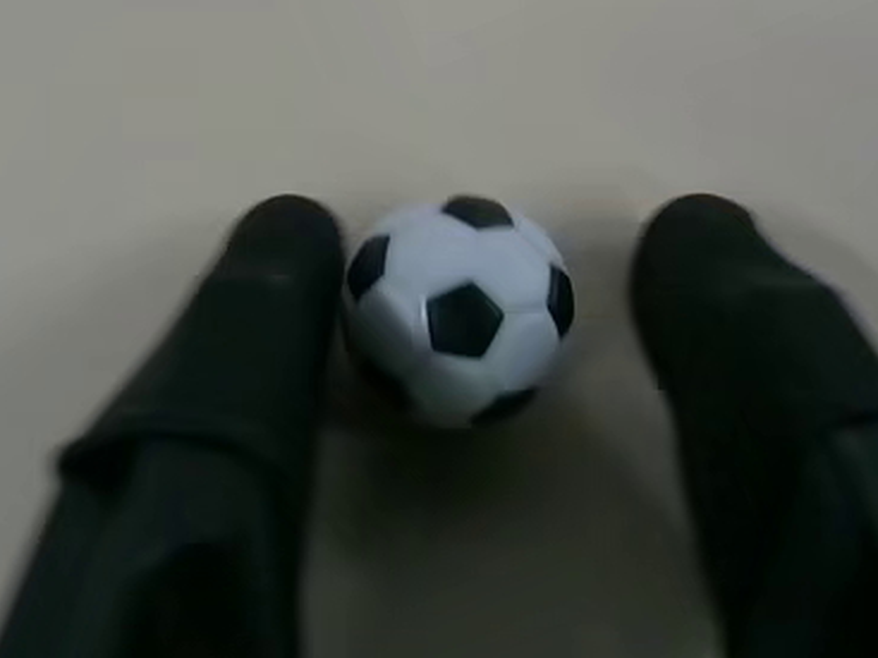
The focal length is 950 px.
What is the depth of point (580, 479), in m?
0.086
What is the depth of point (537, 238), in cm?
9.2
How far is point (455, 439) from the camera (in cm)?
8.9
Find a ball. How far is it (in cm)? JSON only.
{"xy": [458, 309], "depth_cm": 8.6}
